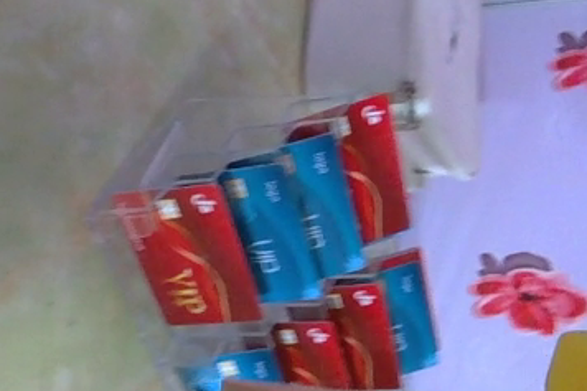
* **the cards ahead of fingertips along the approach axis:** 0.18 meters
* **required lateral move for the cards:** right
